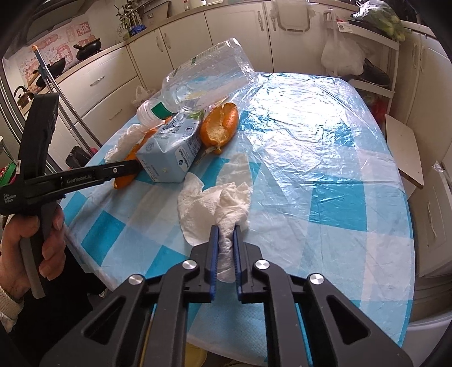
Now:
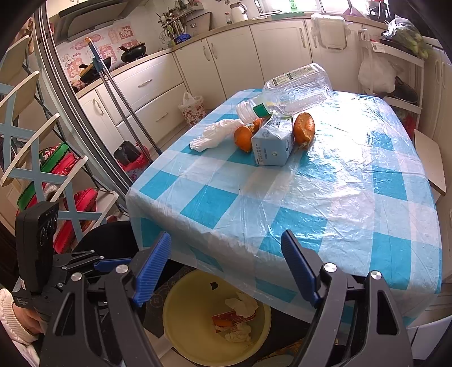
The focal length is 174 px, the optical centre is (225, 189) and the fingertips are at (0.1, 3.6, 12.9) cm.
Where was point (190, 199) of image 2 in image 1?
[89, 228]
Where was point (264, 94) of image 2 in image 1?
[163, 90]
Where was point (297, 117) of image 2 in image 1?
[211, 112]
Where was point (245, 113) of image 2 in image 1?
[146, 117]
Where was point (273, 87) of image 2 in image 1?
[170, 79]
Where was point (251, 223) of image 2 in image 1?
[129, 265]
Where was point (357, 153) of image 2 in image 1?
[295, 154]
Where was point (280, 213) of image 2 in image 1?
[160, 255]
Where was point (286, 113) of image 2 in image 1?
[196, 108]
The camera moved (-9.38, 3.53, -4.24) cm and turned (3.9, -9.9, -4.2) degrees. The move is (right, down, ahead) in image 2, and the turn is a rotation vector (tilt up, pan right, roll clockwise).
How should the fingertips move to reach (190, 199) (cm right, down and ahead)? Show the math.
In image 1: (89, 228)
Lens distortion: too large to triangulate
Depth by eye ≈ 22.6 cm
Right of the camera = (x - centre x) · depth / focal length = (190 - 225) · 22.6 / 174 = -4.5 cm
Down from the camera = (y - centre y) · depth / focal length = (199 - 189) · 22.6 / 174 = 1.3 cm
From the fingertips = (right, down, depth) - fingertips = (-4.5, 1.3, 22.6) - (0.1, 3.6, 12.9) = (-4.6, -2.3, 9.7) cm
If I closed now, would that point be between the fingertips? no
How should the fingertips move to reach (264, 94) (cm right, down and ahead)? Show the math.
In image 1: (163, 90)
Lens distortion: too large to triangulate
Depth by eye ≈ 23.2 cm
Right of the camera ≈ 5.9 cm
Down from the camera ≈ -14.5 cm
From the fingertips = (right, down, depth) - fingertips = (5.9, -14.5, 23.2) - (0.1, 3.6, 12.9) = (5.8, -18.1, 10.3) cm
If I closed now, would that point be between the fingertips? no
